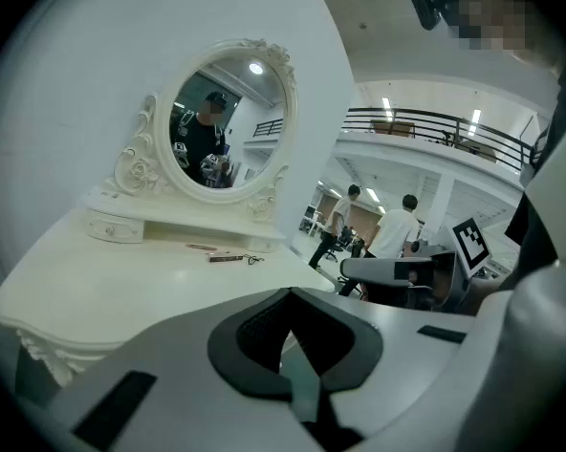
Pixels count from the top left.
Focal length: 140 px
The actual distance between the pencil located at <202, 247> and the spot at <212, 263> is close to 9.3 centimeters.
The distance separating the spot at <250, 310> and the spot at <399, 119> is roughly 383.5 centimeters.
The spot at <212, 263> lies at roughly 42.6 centimeters from the camera.
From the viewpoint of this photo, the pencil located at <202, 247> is 47.7 centimeters away.
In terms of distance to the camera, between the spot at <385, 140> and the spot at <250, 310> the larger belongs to the spot at <385, 140>.
